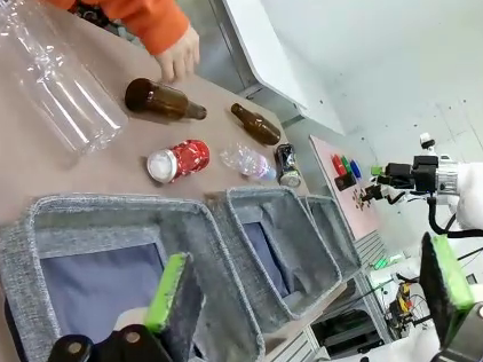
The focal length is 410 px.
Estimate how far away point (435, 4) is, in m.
2.978
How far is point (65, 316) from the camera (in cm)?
33.4
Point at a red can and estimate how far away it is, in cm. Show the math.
Position in the image: (180, 162)
Edges: (173, 147), (183, 175)
Apparent span = √((183 − 173)² + (175 − 147)²) = 30 px
Physical span ≈ 4.5 cm
Depth = focal length × physical span ÷ apparent span = 410 × 4.5 ÷ 30 = 61.5 cm
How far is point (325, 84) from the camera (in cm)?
343.0
